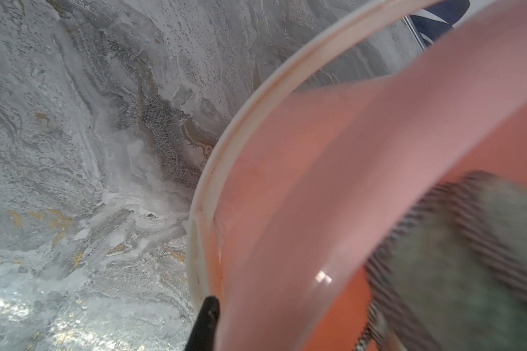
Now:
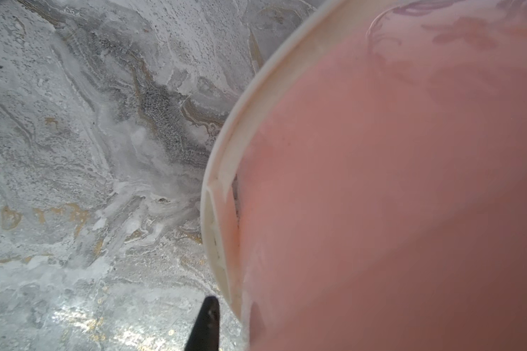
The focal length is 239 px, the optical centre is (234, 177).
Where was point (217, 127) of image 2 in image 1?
[214, 151]
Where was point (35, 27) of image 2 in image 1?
[36, 10]
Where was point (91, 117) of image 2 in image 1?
[88, 121]
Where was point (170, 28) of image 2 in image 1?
[182, 44]
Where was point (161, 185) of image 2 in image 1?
[151, 201]
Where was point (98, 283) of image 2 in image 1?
[72, 296]
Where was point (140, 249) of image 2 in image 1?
[121, 263]
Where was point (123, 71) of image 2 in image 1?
[129, 78]
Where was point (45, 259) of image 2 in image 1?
[16, 267]
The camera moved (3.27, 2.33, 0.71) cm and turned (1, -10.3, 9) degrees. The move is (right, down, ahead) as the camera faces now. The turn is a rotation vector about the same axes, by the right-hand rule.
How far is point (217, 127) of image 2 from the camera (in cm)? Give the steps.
Match in image 1: (214, 151)
Lens distortion: small
Corrected for the turn = (214, 151) rotated by (-1, 10.3, -9) degrees = (253, 155)
Shift in x = 253 - 217 = 36 px
Pixels from centre = 253 - 234 = 19 px
Depth = (focal length * move right - pixels from centre * move ahead) / shift = (239 * 3.27 - 19 * 0.71) / 36 = (781.53 - 13.49) / 36 = 768.04 / 36 = 21.3 cm
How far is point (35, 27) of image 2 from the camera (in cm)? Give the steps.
Match in image 1: (36, 10)
Lens distortion: small, but non-square pixels can throw off triangulation
Estimated depth: about 18.4 cm
